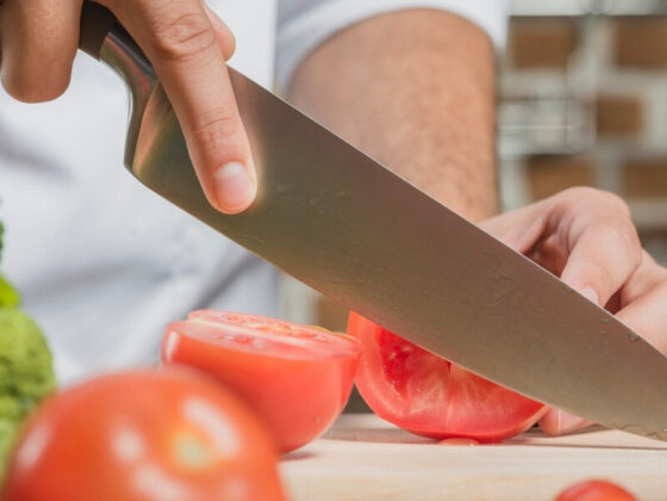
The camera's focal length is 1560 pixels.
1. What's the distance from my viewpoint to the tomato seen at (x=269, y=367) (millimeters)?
493 millimetres or so.
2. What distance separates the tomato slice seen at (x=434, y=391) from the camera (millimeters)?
The depth is 564 millimetres.
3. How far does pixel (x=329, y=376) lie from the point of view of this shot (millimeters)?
Roughly 505 millimetres from the viewpoint.
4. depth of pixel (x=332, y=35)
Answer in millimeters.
The camera is 826 millimetres from pixel (x=332, y=35).
